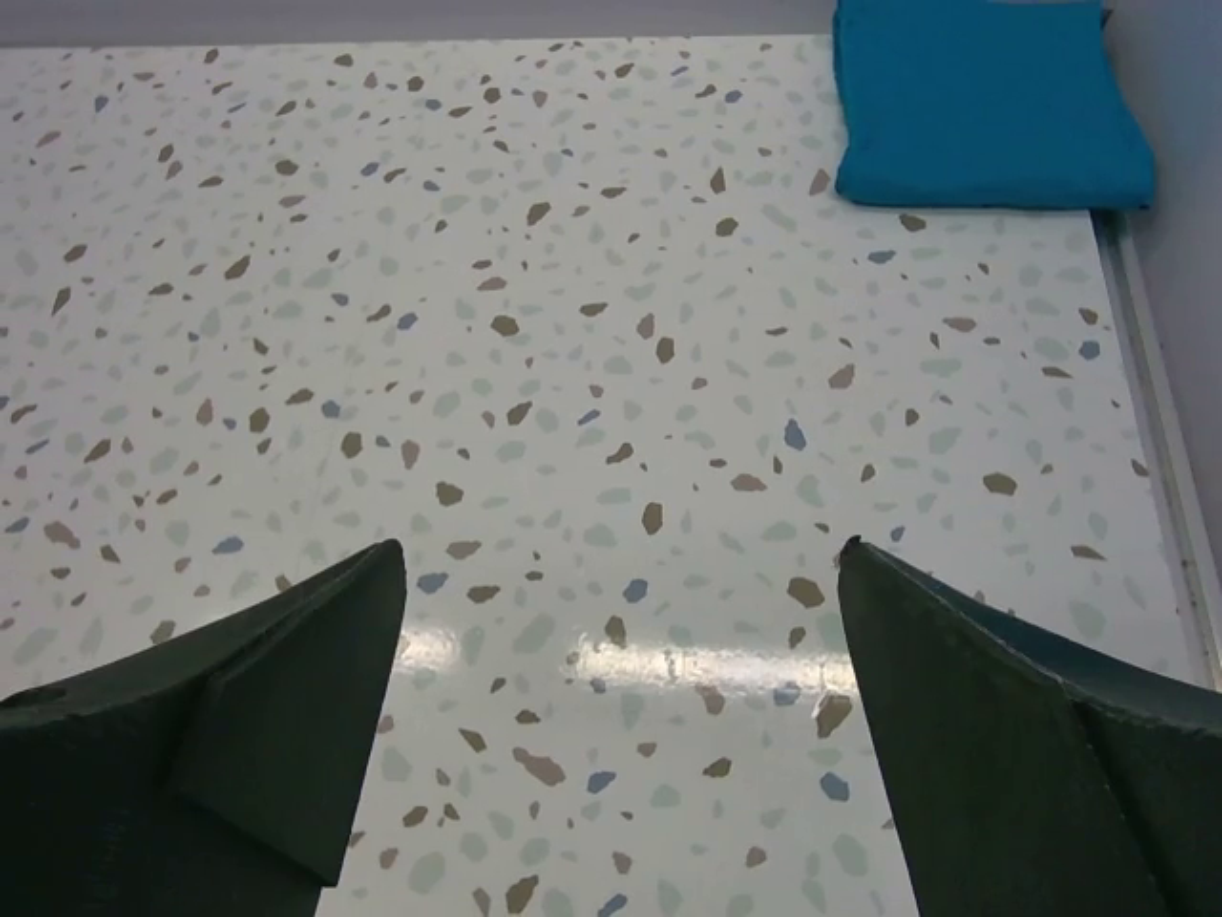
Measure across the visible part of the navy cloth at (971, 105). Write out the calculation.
True size ~ 20.2 cm
Edge pixels: (842, 105), (1123, 105)
Apparent size = 1123 - 842 = 281 px
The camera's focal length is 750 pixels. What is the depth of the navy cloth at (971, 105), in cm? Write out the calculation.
Distance = focal length * true size / apparent size = 750 * 20.2 / 281 = 53.9 cm
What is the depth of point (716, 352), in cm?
49.6
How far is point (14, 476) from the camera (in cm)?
49.7
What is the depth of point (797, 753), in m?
0.390
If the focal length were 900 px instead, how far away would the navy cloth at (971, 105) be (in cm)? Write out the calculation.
Distance = focal length * true size / apparent size = 900 * 20.2 / 281 = 64.7 cm
